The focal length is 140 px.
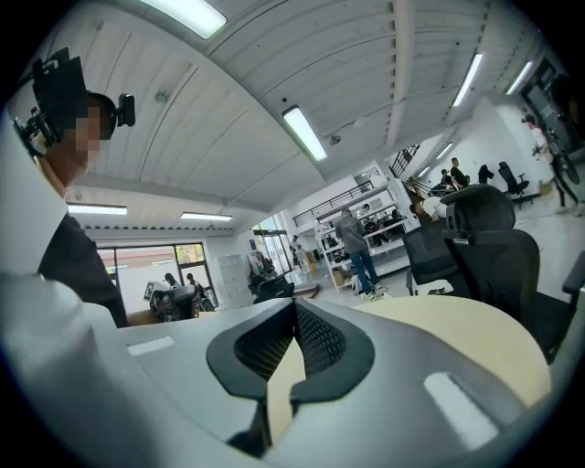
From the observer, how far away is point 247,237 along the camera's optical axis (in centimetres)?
559.5

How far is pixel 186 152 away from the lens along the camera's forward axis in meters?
1.42

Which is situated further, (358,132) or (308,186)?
(308,186)

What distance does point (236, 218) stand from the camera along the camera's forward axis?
13.858 feet

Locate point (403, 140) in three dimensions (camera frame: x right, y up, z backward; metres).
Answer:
(2.713, 2.258, -2.521)

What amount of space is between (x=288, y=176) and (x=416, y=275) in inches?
114.61

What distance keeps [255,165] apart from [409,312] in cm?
269.6

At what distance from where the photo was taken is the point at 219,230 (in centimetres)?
457.2

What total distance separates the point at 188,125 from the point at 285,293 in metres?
2.21

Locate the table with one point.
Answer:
(456,330)

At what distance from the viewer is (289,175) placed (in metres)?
3.02

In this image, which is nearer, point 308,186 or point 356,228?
point 356,228

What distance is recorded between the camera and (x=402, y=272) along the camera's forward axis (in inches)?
91.96

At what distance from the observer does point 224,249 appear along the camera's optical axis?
179.30 inches

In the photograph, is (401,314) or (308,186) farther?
(308,186)

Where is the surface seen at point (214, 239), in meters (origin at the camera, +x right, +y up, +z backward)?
(-2.754, -0.279, -4.340)

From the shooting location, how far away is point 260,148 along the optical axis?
1950 millimetres

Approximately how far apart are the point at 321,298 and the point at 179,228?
428.6 centimetres
